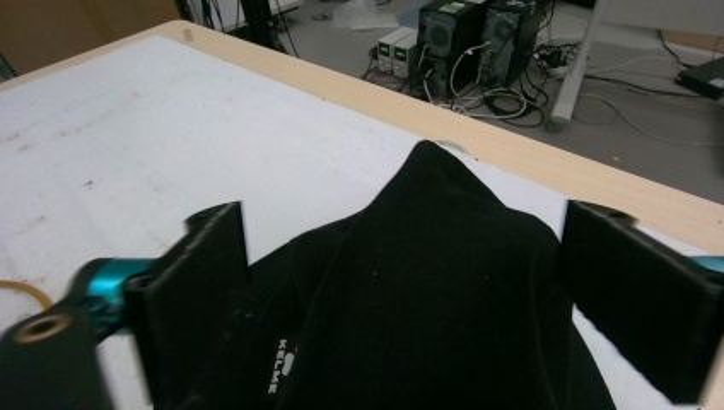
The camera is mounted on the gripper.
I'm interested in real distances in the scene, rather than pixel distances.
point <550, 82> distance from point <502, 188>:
1709 mm.
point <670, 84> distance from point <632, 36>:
538 mm.
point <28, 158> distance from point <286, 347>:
411 mm.
